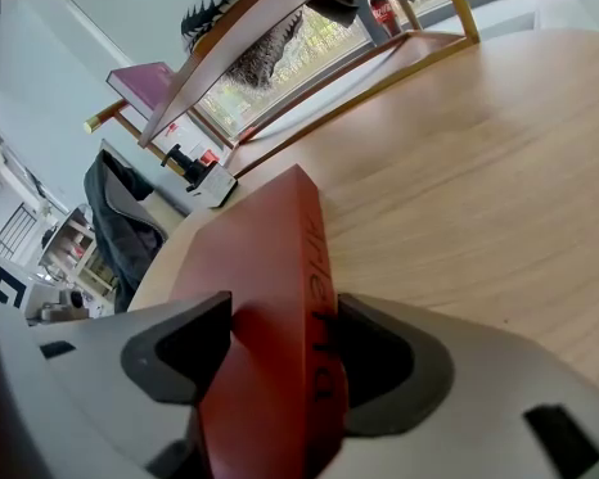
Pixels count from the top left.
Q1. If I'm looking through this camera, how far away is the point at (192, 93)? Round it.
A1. 32 centimetres from the camera.

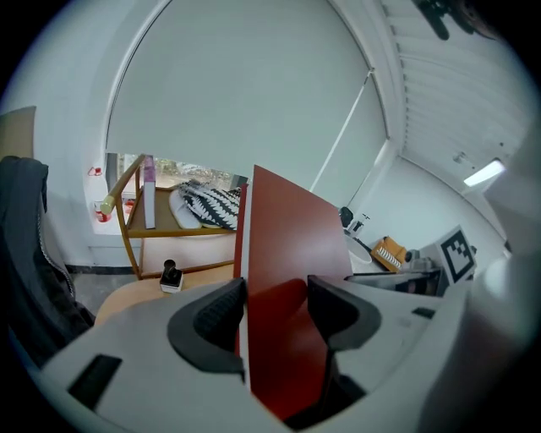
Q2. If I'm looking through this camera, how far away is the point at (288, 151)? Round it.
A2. 98 centimetres from the camera.

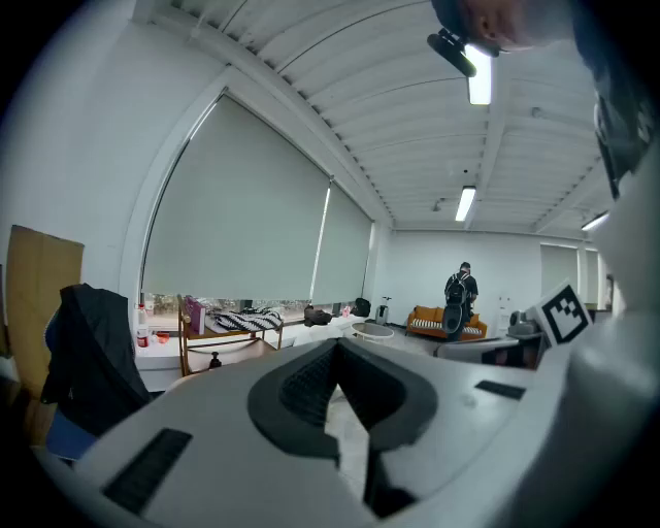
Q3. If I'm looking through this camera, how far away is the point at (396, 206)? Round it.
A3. 336 centimetres from the camera.

